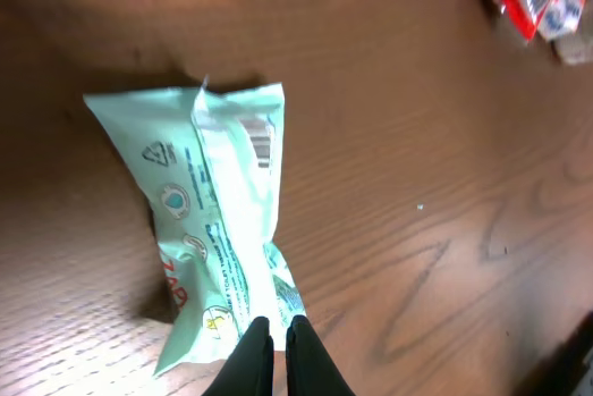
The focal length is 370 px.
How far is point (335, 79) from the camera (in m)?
0.218
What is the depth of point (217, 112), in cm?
15.1
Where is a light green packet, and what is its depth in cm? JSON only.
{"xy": [196, 137], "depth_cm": 13.4}
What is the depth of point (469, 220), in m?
0.303
